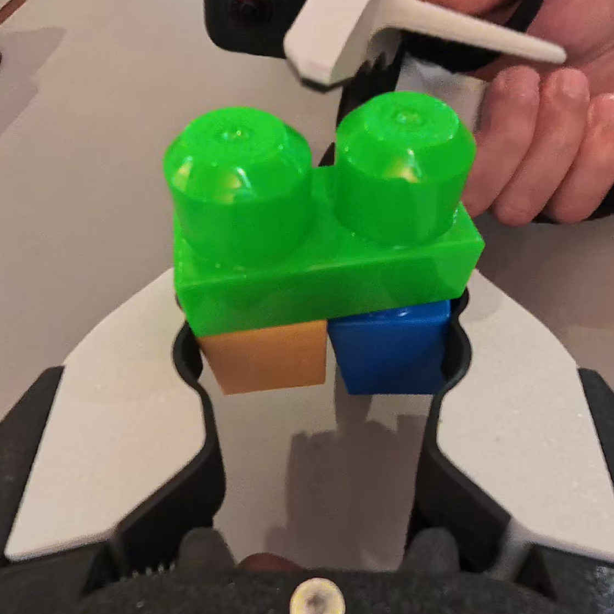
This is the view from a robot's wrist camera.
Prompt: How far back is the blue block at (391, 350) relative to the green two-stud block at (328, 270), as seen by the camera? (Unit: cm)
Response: 2.7

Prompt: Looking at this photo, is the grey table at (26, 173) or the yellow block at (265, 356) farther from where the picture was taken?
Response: grey table

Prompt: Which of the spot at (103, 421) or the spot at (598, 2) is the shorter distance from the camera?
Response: spot at (103, 421)

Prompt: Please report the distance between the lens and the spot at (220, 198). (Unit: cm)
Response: 7.2

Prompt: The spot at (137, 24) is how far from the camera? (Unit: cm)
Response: 37.1

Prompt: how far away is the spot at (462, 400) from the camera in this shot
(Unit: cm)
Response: 8.0

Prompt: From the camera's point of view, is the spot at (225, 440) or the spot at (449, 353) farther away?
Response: spot at (225, 440)

